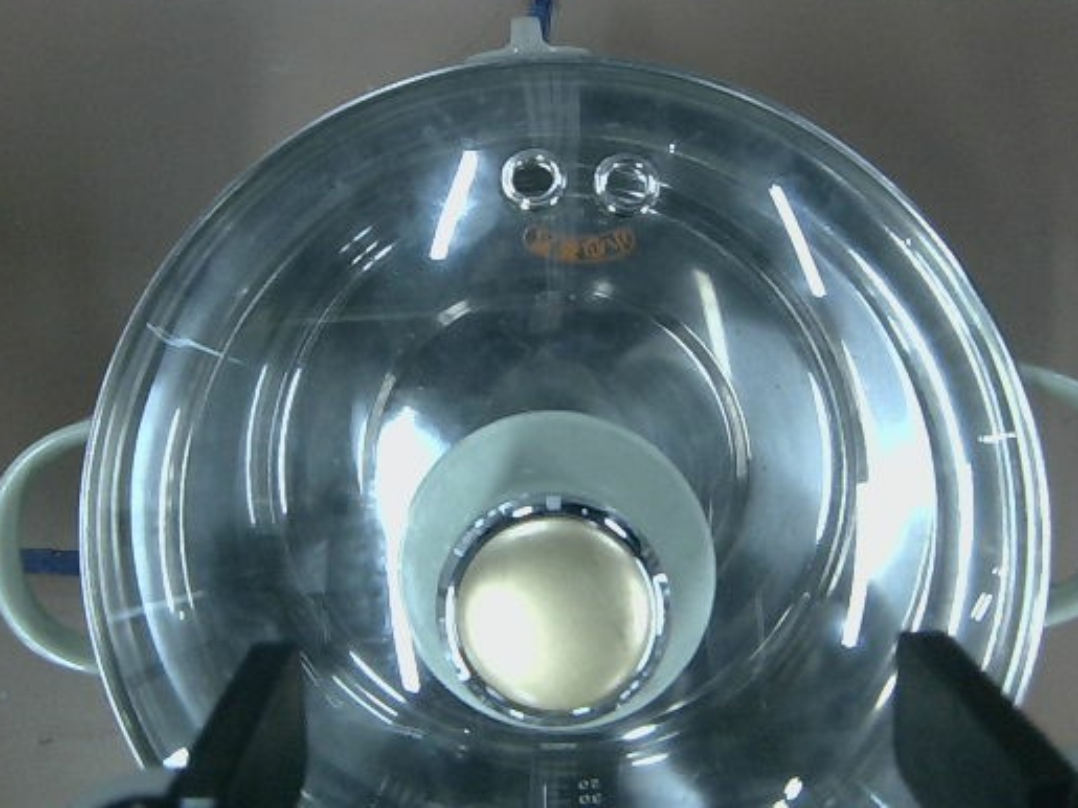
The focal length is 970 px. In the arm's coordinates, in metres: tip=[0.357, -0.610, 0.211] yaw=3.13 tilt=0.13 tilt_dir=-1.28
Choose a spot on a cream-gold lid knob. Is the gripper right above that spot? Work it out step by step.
Cream-gold lid knob: at (555, 616)
Spot straight below the gripper: (589, 620)
Error right in the picture: about -0.006 m
Error up in the picture: about 0.001 m
Picture right, in the arm's axes = (cos(yaw), sin(yaw)) = (cos(3.13), sin(3.13)) = (-1.000, 0.012)
Picture up, in the arm's axes = (-sin(yaw), cos(yaw)) = (-0.012, -1.000)
Move = error right * picture right + error up * picture up = -0.006 * (-1.000, 0.012) + 0.001 * (-0.012, -1.000) = (0.006, -0.001) m
New position = tip + move = (0.357, -0.610) + (0.006, -0.001) = (0.363, -0.611) m
Distance to move = sqrt(0.006^2 + (-0.001)^2) = 0.006 m
Lined up (within 0.02 m)? 0.006 < 0.02, so yes
